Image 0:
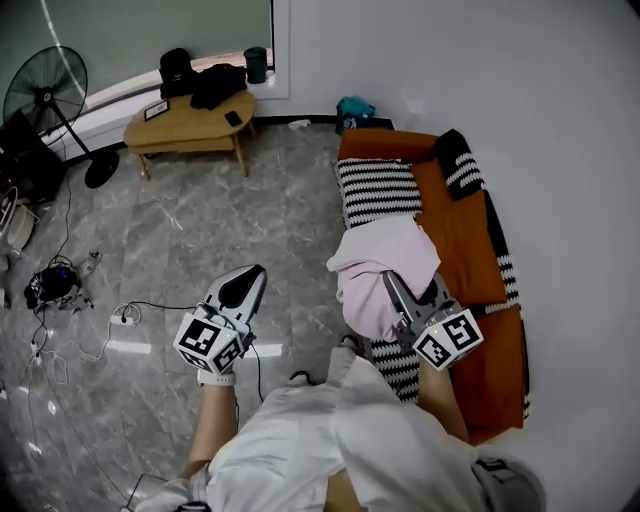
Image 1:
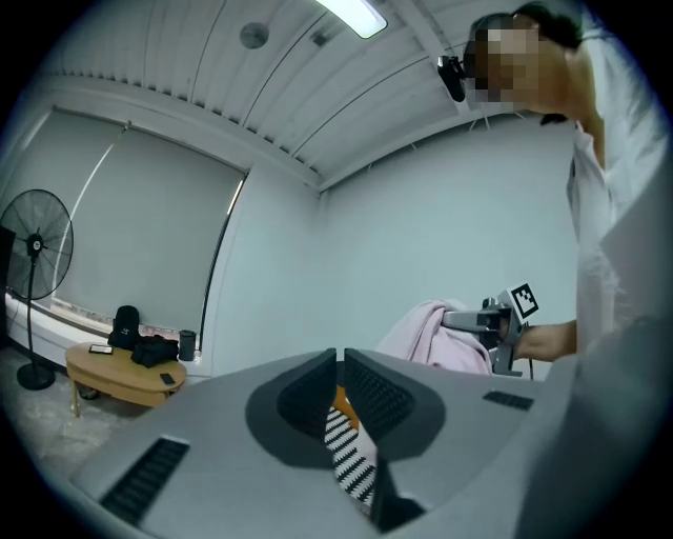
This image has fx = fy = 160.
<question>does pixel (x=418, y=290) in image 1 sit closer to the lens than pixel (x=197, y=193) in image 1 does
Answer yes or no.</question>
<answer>yes</answer>
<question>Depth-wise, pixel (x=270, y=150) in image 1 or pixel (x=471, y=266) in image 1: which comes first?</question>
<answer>pixel (x=471, y=266) in image 1</answer>
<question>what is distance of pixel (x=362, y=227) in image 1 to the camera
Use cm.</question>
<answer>153 centimeters</answer>
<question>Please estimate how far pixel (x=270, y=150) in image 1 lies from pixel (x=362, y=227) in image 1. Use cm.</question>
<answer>146 centimeters</answer>
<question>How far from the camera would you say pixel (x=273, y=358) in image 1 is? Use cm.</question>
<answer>154 centimeters</answer>
